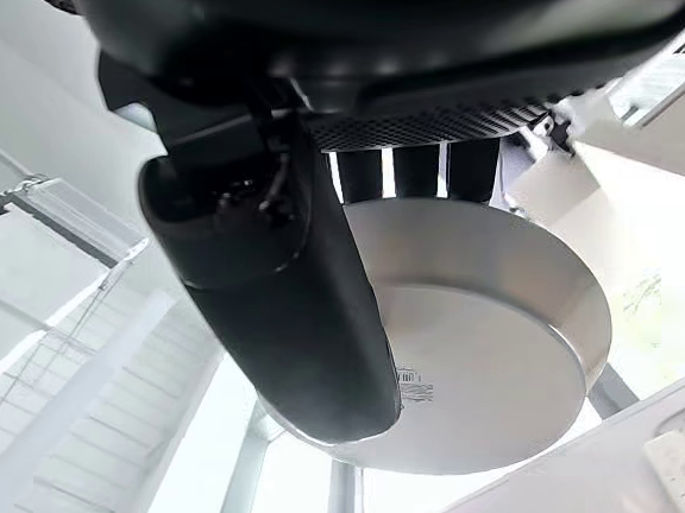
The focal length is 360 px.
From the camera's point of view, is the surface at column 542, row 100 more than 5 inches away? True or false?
false
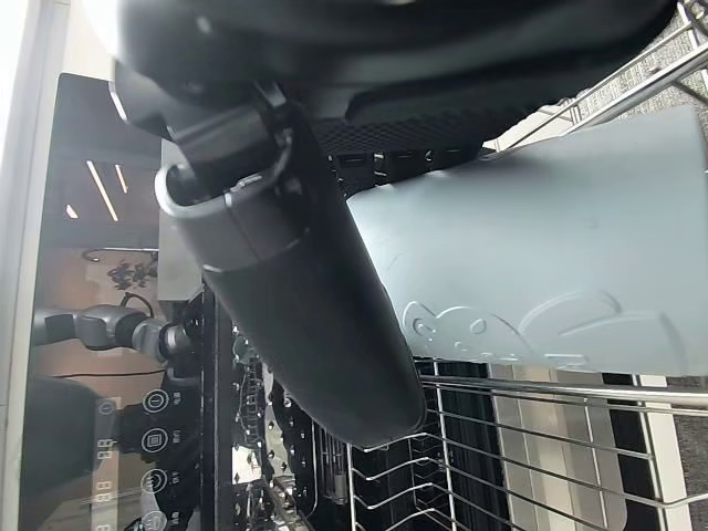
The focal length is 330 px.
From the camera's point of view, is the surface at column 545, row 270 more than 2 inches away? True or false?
true
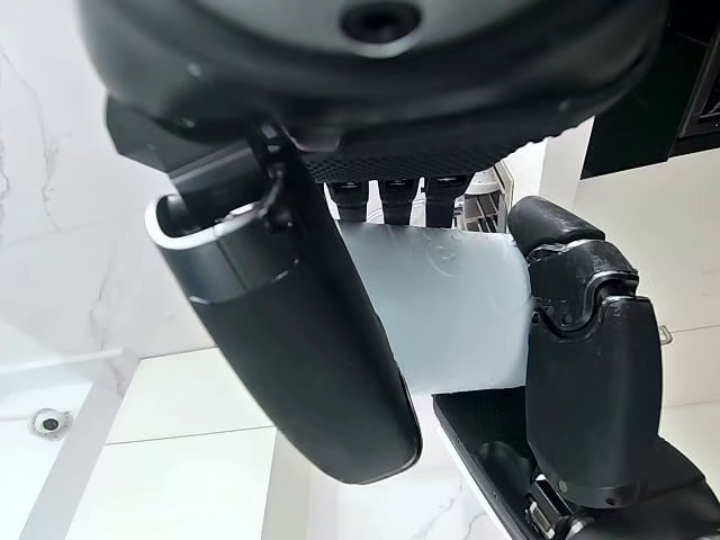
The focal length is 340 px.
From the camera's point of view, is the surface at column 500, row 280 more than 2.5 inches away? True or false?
true
